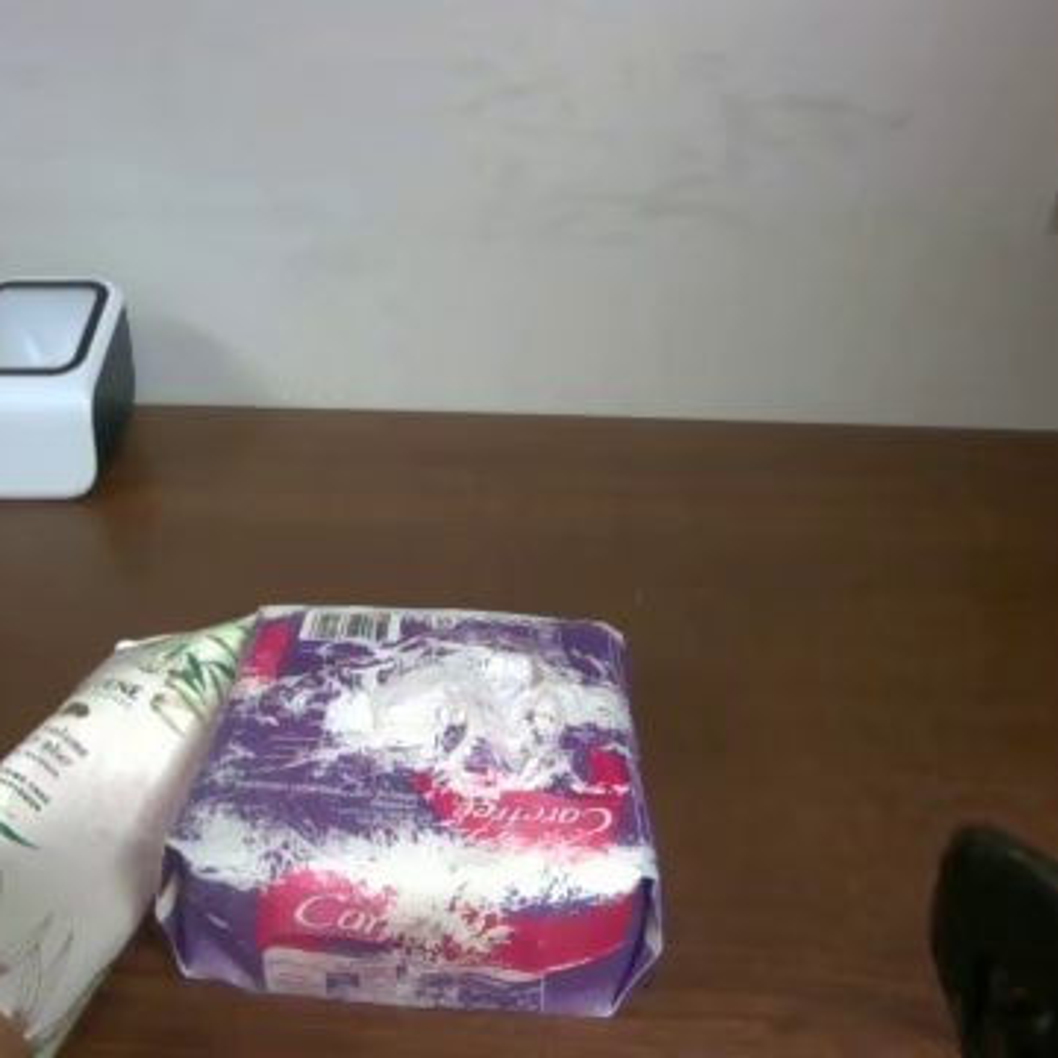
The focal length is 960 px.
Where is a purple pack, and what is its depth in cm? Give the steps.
Pixel: (415, 868)
Edge pixels: (192, 795), (647, 820)
Apparent size = √((647 - 192)² + (820 - 795)²) = 456 px
Physical size ≈ 12.1 cm
Distance from the camera = focal length · physical size / apparent size = 960 · 12.1 / 456 = 25.5 cm
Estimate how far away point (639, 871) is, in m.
0.239
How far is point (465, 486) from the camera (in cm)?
54.3
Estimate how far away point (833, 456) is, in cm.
58.4
